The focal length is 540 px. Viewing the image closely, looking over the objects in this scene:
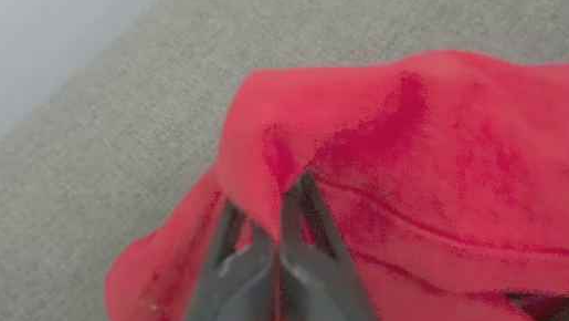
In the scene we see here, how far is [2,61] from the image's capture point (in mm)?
332

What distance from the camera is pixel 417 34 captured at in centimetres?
21.5

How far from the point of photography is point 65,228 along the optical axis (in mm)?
207

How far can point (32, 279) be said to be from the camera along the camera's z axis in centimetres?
20.1

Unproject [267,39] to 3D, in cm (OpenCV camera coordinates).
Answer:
(-0.7, -5.2, 22.9)

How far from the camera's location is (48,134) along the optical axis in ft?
0.757

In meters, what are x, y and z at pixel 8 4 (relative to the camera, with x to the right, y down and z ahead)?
(-0.164, -0.092, 0.309)

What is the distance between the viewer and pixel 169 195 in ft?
0.669

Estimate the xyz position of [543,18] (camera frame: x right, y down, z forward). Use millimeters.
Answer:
(102, -56, 209)

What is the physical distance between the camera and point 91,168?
0.217 m

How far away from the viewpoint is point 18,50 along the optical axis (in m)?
0.334

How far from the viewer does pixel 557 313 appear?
0.134 metres
